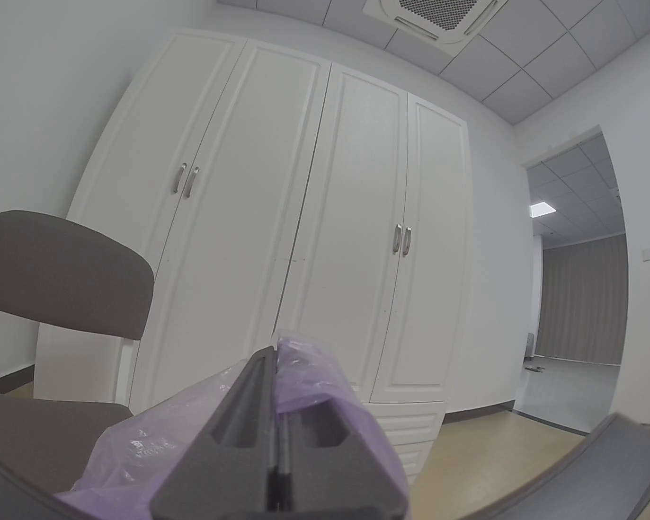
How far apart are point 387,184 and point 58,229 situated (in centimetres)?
100.4

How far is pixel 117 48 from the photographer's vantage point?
23.47 inches

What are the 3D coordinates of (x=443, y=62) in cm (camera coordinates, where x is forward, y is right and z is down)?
(173.8, 118.0, -172.2)

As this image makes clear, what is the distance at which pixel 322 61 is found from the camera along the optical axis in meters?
0.873

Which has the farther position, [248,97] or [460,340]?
[460,340]

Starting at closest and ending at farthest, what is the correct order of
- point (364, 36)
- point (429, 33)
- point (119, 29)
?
point (119, 29)
point (429, 33)
point (364, 36)

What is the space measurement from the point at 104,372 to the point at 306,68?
4.556 ft

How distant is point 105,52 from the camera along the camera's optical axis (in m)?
0.545

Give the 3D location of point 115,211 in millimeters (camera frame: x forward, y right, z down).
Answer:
(597, -669, -140)

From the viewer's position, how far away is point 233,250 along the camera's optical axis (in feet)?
2.379

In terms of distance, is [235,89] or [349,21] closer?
[235,89]

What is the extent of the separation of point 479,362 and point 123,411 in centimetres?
220.6

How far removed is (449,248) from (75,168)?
5.432 feet

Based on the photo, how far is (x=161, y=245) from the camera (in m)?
0.648

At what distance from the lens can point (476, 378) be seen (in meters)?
1.760

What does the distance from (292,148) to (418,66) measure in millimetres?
2025

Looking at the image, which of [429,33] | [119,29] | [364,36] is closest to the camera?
[119,29]

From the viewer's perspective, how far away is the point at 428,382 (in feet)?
3.073

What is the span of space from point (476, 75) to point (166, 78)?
2.574 metres

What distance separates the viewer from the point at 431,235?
977 millimetres

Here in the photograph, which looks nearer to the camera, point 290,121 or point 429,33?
point 290,121

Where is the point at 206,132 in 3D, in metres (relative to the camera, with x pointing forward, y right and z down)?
(0.709, -0.403, -0.440)

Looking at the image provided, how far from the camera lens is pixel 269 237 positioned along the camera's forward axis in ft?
2.506
